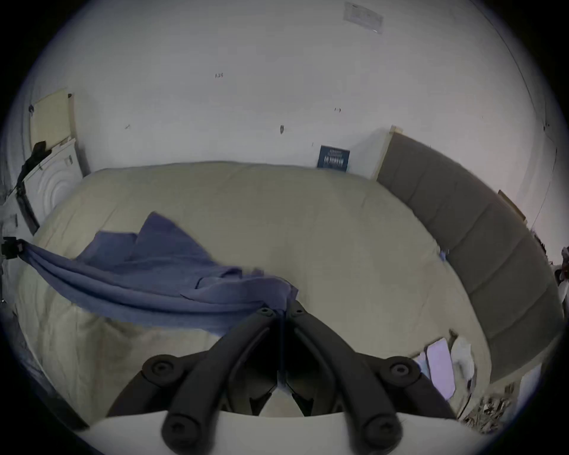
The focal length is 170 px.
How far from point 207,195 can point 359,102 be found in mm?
870

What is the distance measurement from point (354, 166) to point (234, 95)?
77.3 centimetres

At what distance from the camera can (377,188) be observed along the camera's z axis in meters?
0.730

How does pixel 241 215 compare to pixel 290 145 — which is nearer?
pixel 241 215

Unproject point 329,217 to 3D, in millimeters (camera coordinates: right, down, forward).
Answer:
(136, -31, 504)

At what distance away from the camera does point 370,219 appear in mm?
518

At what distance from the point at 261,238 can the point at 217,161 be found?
2.038 feet

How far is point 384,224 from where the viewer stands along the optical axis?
1.624 feet

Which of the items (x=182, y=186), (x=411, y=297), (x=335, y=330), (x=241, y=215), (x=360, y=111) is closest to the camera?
(x=335, y=330)

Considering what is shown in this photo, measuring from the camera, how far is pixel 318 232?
1.457 feet

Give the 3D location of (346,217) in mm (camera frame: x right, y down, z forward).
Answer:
(198, -32, 512)

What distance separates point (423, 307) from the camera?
276 mm

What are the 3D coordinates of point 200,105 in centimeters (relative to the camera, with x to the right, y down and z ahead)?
(-42.4, -62.3, 63.6)

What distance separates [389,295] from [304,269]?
0.669 ft

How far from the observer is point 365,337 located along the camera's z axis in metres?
0.243

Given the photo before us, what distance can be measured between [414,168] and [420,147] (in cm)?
10.1

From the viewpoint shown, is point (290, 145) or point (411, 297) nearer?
point (411, 297)

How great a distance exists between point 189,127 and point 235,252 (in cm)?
78.5

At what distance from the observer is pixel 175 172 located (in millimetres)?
665

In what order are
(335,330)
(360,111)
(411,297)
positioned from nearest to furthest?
(335,330)
(411,297)
(360,111)

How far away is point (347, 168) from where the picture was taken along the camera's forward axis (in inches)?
36.46

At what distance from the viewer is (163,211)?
438 mm

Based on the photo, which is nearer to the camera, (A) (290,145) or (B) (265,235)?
(B) (265,235)
